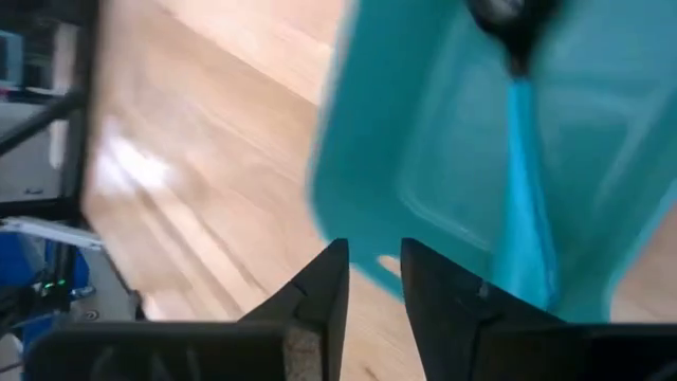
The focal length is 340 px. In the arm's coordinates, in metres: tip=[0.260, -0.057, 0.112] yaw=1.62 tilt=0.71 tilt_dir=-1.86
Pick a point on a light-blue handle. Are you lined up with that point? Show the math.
Light-blue handle: pixel (525, 259)
Where the gripper would land if it went straight down: (486, 202)
Error right in the image ≈ 0.027 m
Error up in the image ≈ -0.023 m
Image right, in the arm's axes = (cos(yaw), sin(yaw)) = (cos(1.62), sin(1.62)) = (-0.049, 0.999)
Image up, in the arm's axes = (-sin(yaw), cos(yaw)) = (-0.999, -0.049)
Move = error right × image right + error up × image up = 0.027 × (-0.049, 0.999) + (-0.023) × (-0.999, -0.049) = (0.022, 0.028) m
New position = tip + move = (0.260, -0.057) + (0.022, 0.028) = (0.282, -0.029) m
Distance to move = √(0.022² + 0.028²) = 0.036 m
Lined up (within 0.02 m)? 0.036 ≥ 0.02, so no
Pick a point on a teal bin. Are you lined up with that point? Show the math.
Teal bin: pixel (409, 170)
Where the gripper would land if it went straight down: (486, 202)
Error right in the image ≈ -0.048 m
Error up in the image ≈ 0.016 m
Image right, in the arm's axes = (cos(yaw), sin(yaw)) = (cos(1.62), sin(1.62)) = (-0.049, 0.999)
Image up, in the arm's axes = (-sin(yaw), cos(yaw)) = (-0.999, -0.049)
Move = error right × image right + error up × image up = -0.048 × (-0.049, 0.999) + 0.016 × (-0.999, -0.049) = (-0.014, -0.049) m
New position = tip + move = (0.260, -0.057) + (-0.014, -0.049) = (0.246, -0.106) m
Distance to move = √((-0.014)² + (-0.049)²) = 0.051 m
Lined up (within 0.02 m)? 0.051 ≥ 0.02, so no
